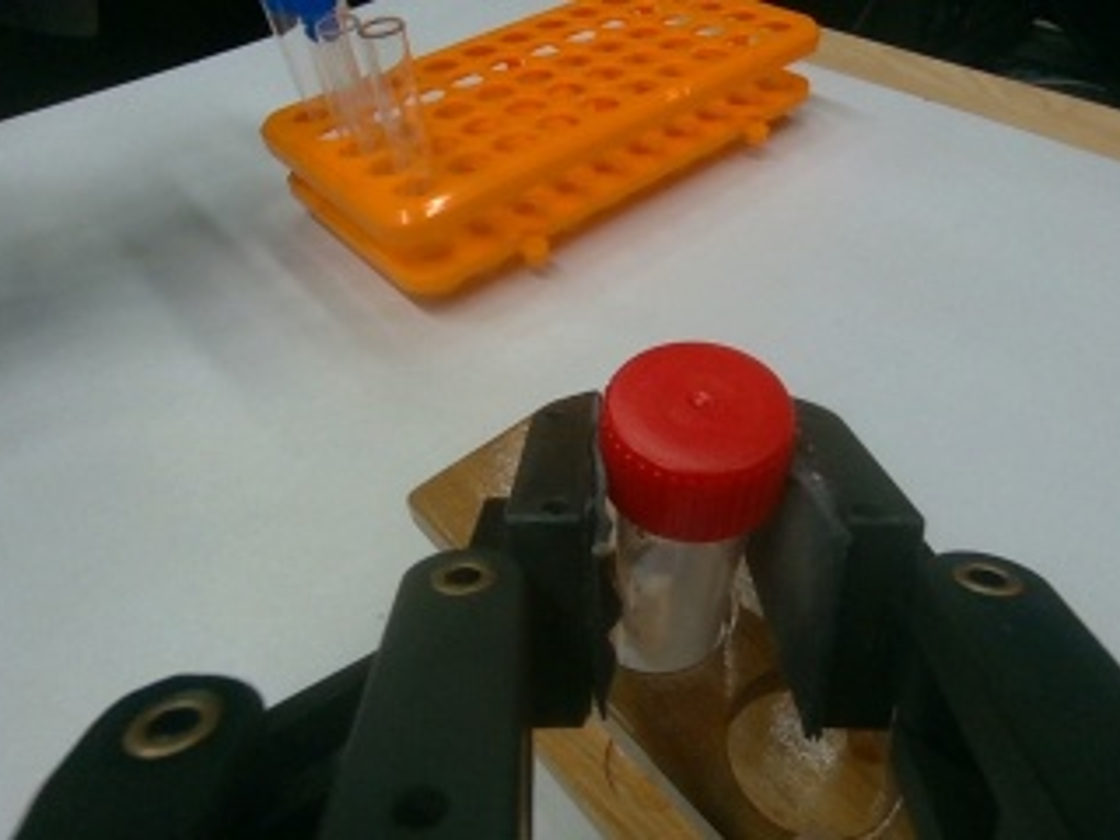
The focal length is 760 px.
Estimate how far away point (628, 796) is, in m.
0.160
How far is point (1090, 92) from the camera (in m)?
1.674
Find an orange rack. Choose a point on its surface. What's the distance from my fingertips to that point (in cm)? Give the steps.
Where the fingertips would meet: at (664, 463), depth ≈ 11.2 cm
Orange rack: at (596, 96), depth ≈ 32.4 cm
Forward = object depth − fingertip depth = 32.4 − 11.2 = 21.2 cm
Right of the fingertips ≈ -1.2 cm
Down from the fingertips ≈ -14.4 cm
Straight-line distance = √(forward² + right² + down²) = √(21.2² + (-1.2)² + (-14.4)²) = 25.7 cm
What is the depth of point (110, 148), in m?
0.432
